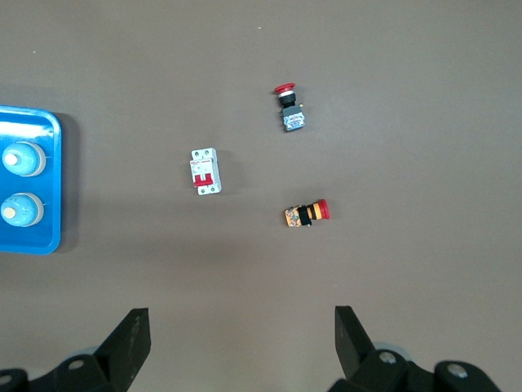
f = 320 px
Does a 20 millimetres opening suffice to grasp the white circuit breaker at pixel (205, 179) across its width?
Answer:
No.
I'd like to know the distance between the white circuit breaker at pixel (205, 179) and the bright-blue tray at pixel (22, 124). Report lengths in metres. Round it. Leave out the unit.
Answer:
0.37
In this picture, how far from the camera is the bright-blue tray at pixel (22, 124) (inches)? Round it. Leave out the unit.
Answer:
23
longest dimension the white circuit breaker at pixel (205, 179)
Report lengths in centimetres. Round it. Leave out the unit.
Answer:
8
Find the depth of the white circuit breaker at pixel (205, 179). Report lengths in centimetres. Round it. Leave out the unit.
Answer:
52
